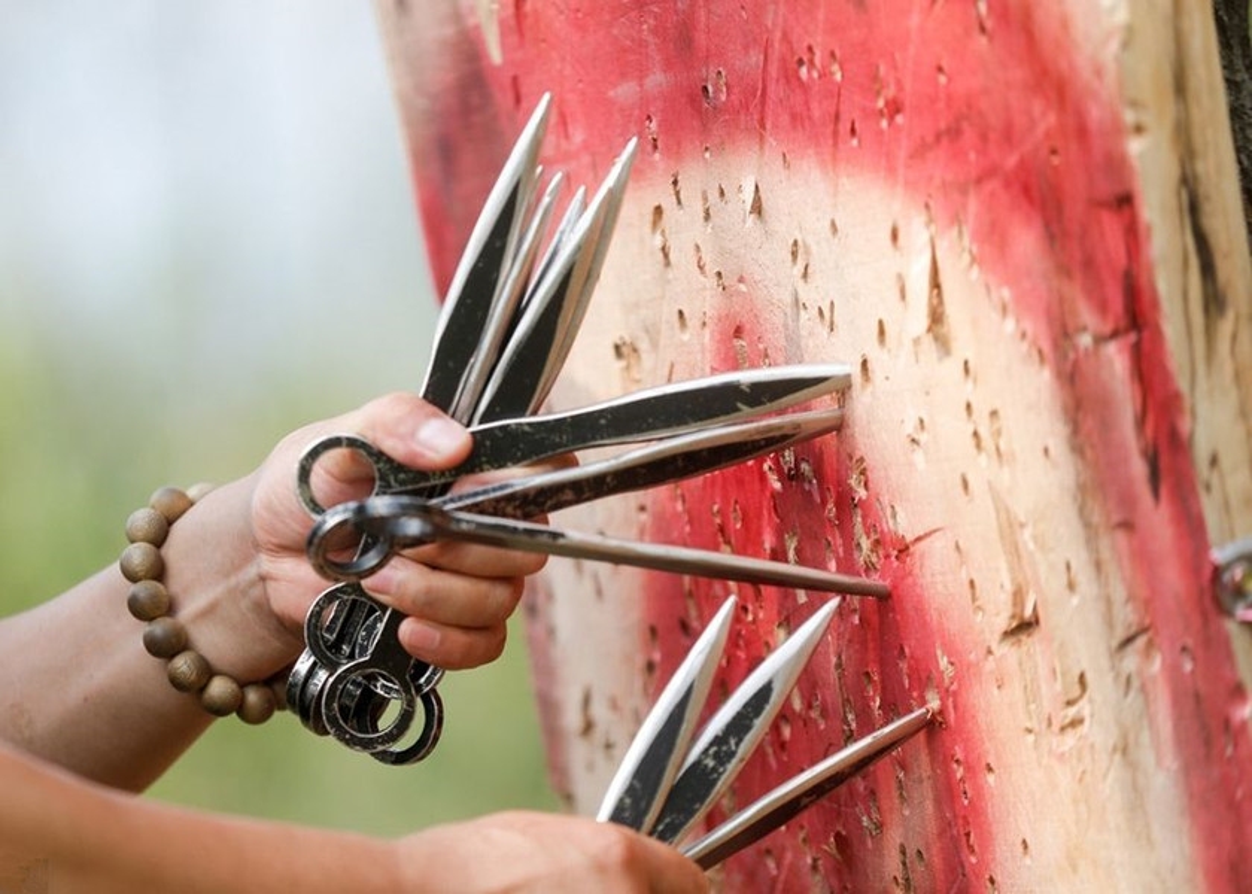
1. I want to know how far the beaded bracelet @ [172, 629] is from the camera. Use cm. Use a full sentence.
From the viewpoint of this photo, the beaded bracelet @ [172, 629] is 83.1 cm away.
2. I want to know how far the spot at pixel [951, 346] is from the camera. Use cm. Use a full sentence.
From the viewpoint of this photo, the spot at pixel [951, 346] is 66.2 cm away.
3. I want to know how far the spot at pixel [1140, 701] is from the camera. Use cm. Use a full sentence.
From the viewpoint of this photo, the spot at pixel [1140, 701] is 62.5 cm away.
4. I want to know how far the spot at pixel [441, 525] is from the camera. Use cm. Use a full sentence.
From the viewpoint of this photo, the spot at pixel [441, 525] is 65.2 cm away.
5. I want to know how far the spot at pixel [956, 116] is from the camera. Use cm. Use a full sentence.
From the viewpoint of this photo, the spot at pixel [956, 116] is 64.8 cm away.
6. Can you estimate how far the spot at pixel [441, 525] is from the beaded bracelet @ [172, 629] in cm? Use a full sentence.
The direct distance between the beaded bracelet @ [172, 629] and the spot at pixel [441, 525] works out to 21.7 cm.
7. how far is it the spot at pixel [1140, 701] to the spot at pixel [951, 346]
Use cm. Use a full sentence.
The actual distance between the spot at pixel [1140, 701] and the spot at pixel [951, 346] is close to 11.5 cm.
